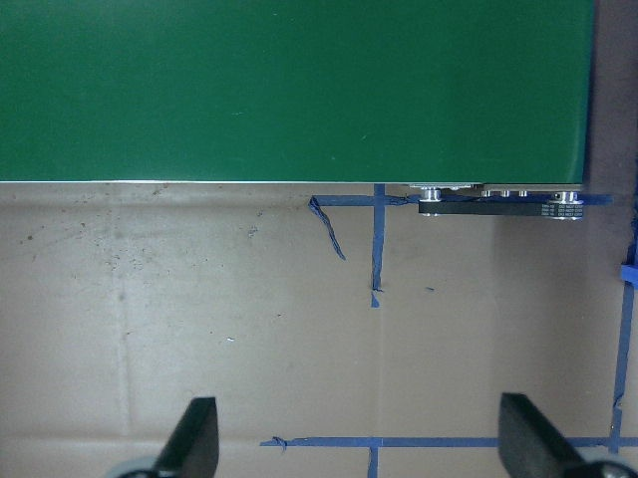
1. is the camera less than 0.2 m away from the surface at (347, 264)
No
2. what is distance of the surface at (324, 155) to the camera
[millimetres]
355 mm
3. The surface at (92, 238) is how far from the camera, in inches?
17.2 in
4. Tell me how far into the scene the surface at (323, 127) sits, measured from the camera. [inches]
13.9 in
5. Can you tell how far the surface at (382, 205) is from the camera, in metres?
0.429 m
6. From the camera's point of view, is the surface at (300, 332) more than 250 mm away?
Yes
